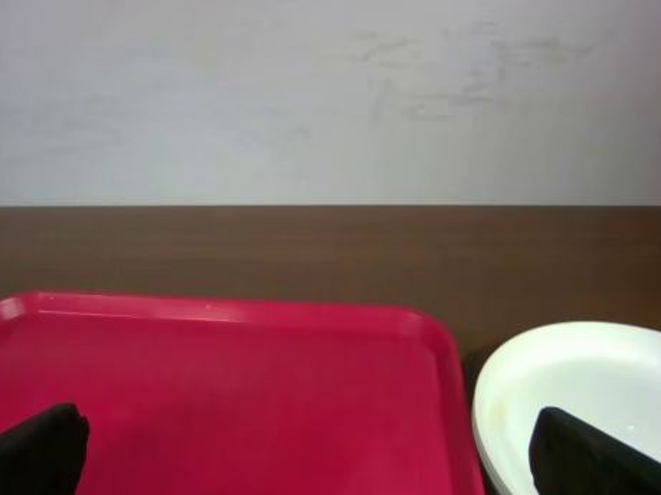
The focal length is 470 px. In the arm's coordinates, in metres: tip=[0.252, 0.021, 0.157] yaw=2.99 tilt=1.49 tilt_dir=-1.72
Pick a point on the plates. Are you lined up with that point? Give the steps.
Plates: at (634, 377)
Spot straight below the gripper: below the image
Error right in the image ≈ 0.211 m
Error up in the image ≈ 0.168 m
Image right, in the arm's axes = (cos(yaw), sin(yaw)) = (cos(2.99), sin(2.99)) = (-0.989, 0.151)
Image up, in the arm's axes = (-sin(yaw), cos(yaw)) = (-0.151, -0.989)
Move = error right × image right + error up × image up = 0.211 × (-0.989, 0.151) + 0.168 × (-0.151, -0.989) = (-0.234, -0.134) m
New position = tip + move = (0.252, 0.021) + (-0.234, -0.134) = (0.018, -0.113) m
Length of the move = √((-0.234)² + (-0.134)²) = 0.270 m
Lined up (within 0.02 m)? 0.270 ≥ 0.02, so no
